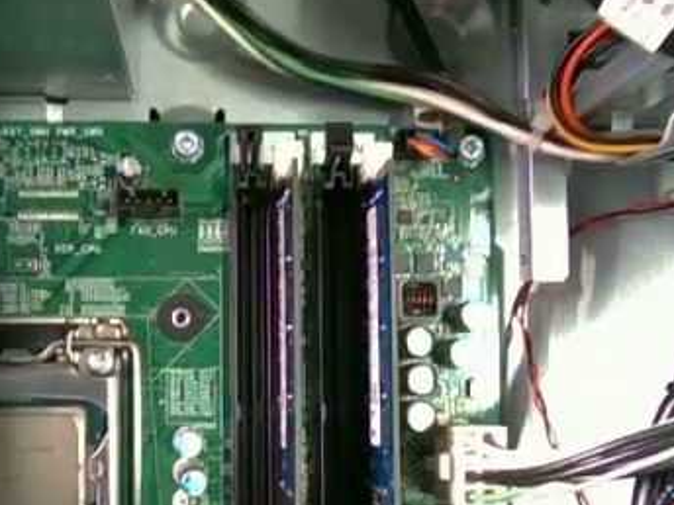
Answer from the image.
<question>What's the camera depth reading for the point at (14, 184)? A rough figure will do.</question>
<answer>About 0.19 metres.</answer>
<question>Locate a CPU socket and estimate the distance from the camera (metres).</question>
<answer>(28, 478), 0.17 metres</answer>
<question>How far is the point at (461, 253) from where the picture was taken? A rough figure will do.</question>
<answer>About 0.20 metres.</answer>
